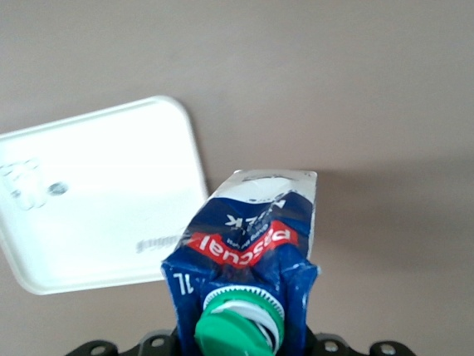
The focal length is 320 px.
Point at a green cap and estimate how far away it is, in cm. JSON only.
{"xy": [233, 344], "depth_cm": 10.3}
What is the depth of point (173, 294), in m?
0.120
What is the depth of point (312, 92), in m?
0.344
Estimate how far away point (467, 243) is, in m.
0.364
